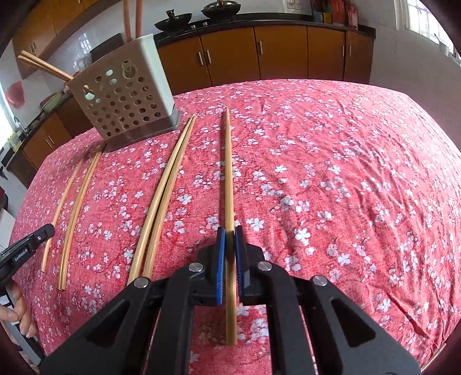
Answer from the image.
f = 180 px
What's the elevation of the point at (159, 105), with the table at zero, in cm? 4.4
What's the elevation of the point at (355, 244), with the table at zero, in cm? 0.0
